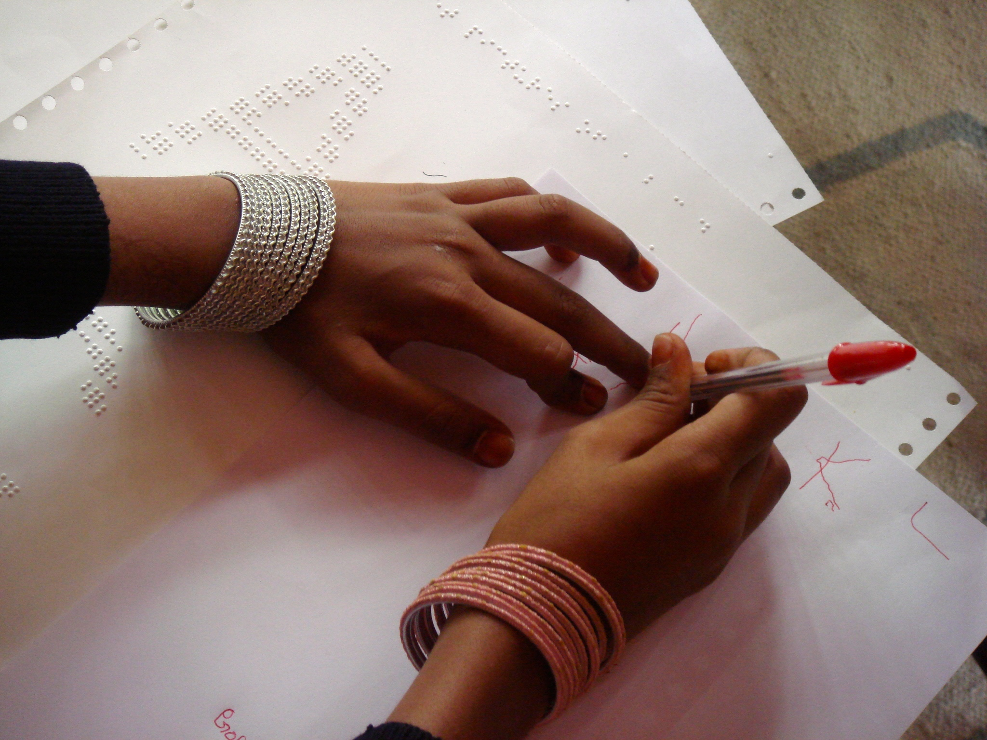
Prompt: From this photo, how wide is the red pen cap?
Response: approx. 1.2 cm

